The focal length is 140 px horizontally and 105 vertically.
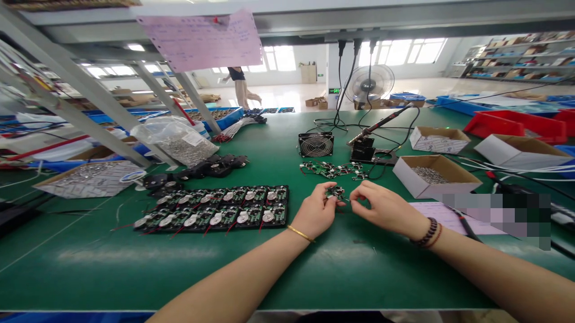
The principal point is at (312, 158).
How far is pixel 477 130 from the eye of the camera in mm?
641

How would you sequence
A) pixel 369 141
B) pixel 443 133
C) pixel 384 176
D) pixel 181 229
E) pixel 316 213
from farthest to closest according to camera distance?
pixel 443 133 → pixel 369 141 → pixel 384 176 → pixel 181 229 → pixel 316 213

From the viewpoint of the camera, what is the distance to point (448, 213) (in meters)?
0.333

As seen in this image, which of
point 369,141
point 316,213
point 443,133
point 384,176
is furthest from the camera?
point 443,133

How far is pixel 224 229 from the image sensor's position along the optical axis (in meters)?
0.310

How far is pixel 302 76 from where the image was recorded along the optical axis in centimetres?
733.8

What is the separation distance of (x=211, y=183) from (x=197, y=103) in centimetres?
49.7

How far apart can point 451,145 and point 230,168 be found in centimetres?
77.4

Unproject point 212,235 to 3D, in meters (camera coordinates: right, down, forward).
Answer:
(-0.210, 0.215, 0.304)

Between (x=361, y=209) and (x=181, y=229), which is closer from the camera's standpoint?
(x=361, y=209)

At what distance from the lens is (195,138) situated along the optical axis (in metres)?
0.517

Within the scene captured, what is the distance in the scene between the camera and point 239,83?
9.982 feet

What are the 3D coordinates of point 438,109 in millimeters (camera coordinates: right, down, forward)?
(924, -487, 1061)

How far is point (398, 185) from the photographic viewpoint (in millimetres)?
410

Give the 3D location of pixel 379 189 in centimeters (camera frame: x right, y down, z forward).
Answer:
(12.3, 7.5, 26.3)

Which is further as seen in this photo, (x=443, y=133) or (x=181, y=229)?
(x=443, y=133)

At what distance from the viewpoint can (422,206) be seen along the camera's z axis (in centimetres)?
35.1

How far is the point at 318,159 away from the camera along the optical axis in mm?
562

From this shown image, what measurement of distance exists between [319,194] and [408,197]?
265 millimetres

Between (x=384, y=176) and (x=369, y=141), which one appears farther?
(x=369, y=141)

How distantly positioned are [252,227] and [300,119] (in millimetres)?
3715

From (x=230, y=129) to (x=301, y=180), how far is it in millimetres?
582

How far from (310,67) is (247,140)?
26.968 feet
